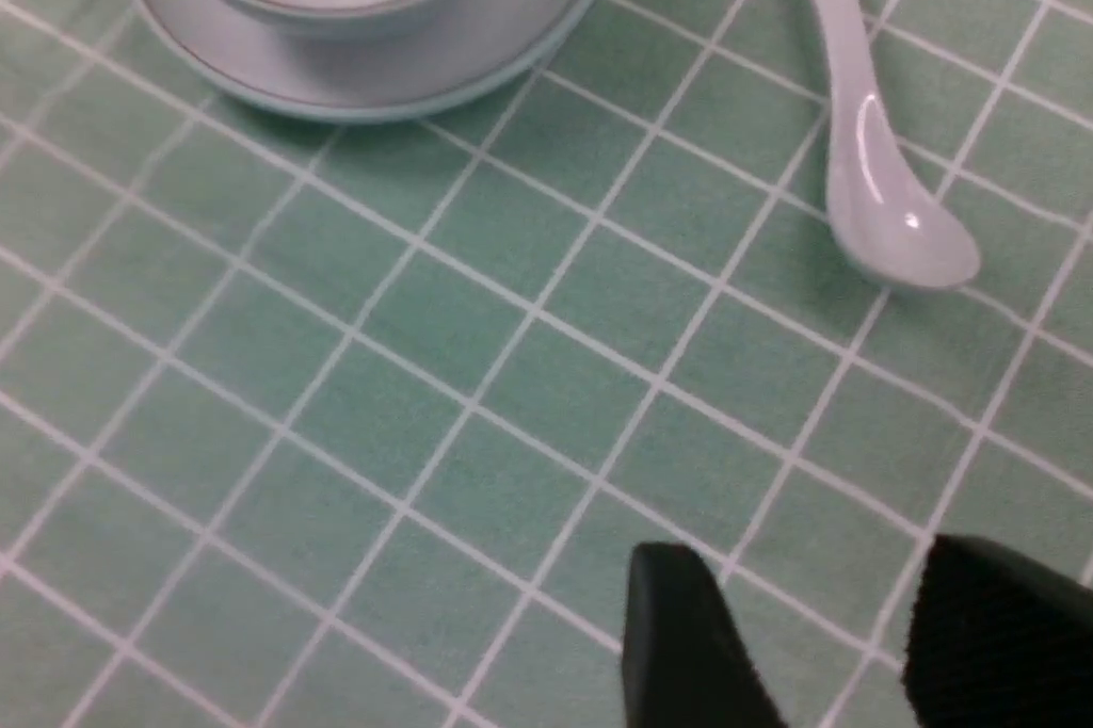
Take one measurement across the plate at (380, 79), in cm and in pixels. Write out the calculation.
Physical size ≈ 13.8 cm
Edges: (166, 41), (560, 41)
Size in pixels = 560 - 166 = 394 px
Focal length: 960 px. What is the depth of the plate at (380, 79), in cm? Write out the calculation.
Distance from the camera = focal length · physical size / size in pixels = 960 · 13.8 / 394 = 33.6 cm
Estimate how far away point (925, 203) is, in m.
0.32
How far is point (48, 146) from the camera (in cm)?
35.0
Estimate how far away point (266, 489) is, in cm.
31.2
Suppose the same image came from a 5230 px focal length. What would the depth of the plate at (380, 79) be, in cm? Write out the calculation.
Distance from the camera = focal length · physical size / size in pixels = 5230 · 13.8 / 394 = 183.2 cm
